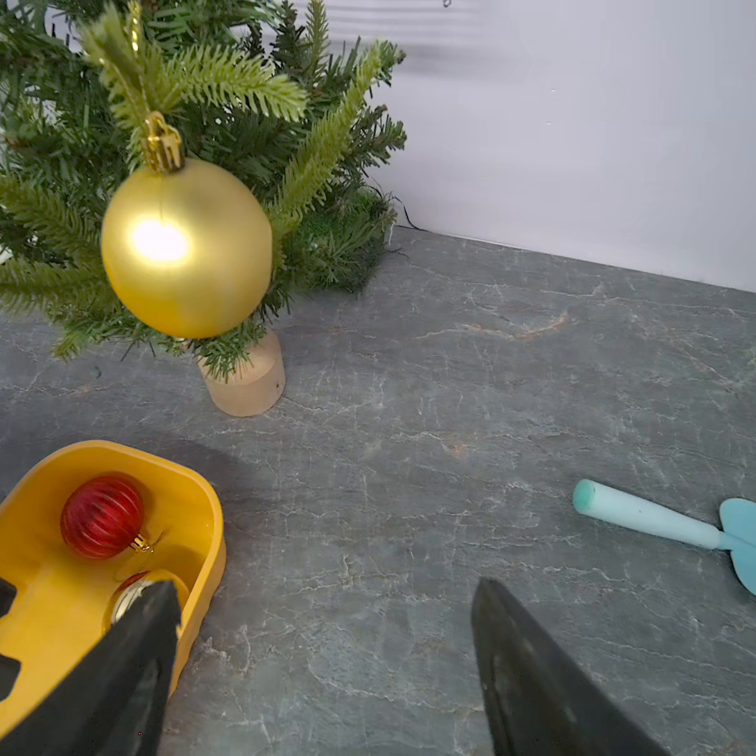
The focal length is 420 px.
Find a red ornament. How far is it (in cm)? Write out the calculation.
Pixel: (101, 513)
Edge pixels: (84, 482), (119, 552)
Size in the image = sqrt((119 - 84)^2 + (552 - 482)^2) = 78 px
Physical size ≈ 5.5 cm
Distance from the camera = focal length * physical size / size in the image = 420 * 5.5 / 78 = 29.6 cm
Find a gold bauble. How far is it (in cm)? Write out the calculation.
Pixel: (186, 237)
Edge pixels: (105, 267), (271, 232)
Size in the image = sqrt((271 - 105)^2 + (267 - 232)^2) = 170 px
Physical size ≈ 5.6 cm
Distance from the camera = focal length * physical size / size in the image = 420 * 5.6 / 170 = 13.8 cm
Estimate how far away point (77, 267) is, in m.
0.21
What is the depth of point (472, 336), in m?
0.47
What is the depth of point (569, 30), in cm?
40.1
